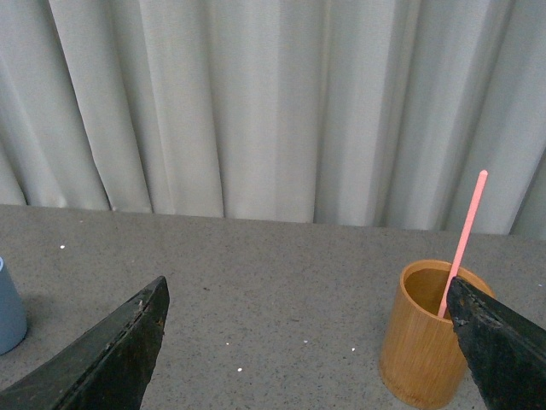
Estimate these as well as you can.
Looking through the camera, the surface at (99, 341) is about 7.2 cm away.
The surface at (412, 382) sits 32.7 cm from the camera.
The 3D distance between the surface at (264, 381) and the surface at (412, 382) comes to 15.1 cm.
The extra depth of the surface at (15, 324) over the surface at (142, 308) is 31.5 cm.
The surface at (264, 381) lies at roughly 36.8 cm from the camera.
Out of the surface at (490, 82) and the surface at (374, 330), closest to the camera is the surface at (374, 330).
